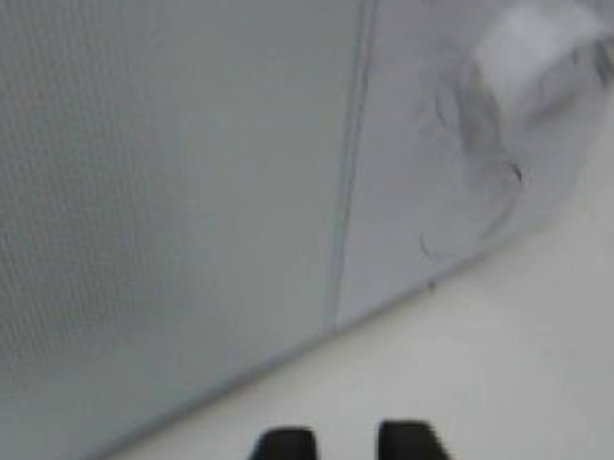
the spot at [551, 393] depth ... 13.0 inches
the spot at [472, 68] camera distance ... 10.0 inches
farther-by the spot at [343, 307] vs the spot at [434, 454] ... 8.0 inches
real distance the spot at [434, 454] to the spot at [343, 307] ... 8.0 inches
